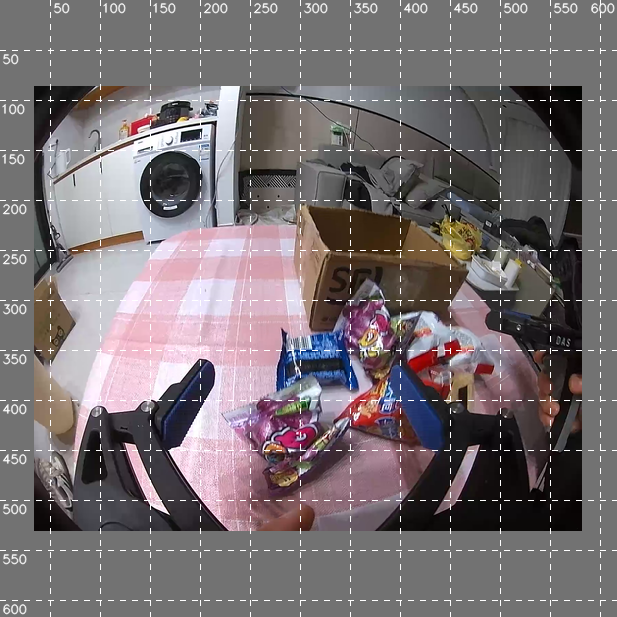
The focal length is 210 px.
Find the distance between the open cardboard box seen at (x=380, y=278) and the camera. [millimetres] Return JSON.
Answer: {"value_mm": 223}
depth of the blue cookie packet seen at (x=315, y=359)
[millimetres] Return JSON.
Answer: {"value_mm": 204}
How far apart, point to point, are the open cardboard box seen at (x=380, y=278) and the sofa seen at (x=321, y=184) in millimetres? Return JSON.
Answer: {"value_mm": 1183}
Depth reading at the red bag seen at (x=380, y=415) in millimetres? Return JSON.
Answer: {"value_mm": 148}
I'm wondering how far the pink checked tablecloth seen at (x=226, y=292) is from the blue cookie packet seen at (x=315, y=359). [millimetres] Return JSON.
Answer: {"value_mm": 174}
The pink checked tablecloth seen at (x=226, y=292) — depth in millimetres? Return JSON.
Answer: {"value_mm": 301}
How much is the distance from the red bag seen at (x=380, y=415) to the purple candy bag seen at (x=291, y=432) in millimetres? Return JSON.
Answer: {"value_mm": 76}
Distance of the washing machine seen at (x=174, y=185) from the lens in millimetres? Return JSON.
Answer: {"value_mm": 1176}
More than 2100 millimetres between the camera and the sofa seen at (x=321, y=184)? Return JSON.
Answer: {"value": false}
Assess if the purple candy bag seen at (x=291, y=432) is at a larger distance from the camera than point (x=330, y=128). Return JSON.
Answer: {"value": false}
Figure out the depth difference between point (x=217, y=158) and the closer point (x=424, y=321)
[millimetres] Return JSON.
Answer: {"value_mm": 922}
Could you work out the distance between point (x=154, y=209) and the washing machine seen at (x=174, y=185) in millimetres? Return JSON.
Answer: {"value_mm": 230}
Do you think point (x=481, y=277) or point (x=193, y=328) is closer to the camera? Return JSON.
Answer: {"value": "point (x=193, y=328)"}
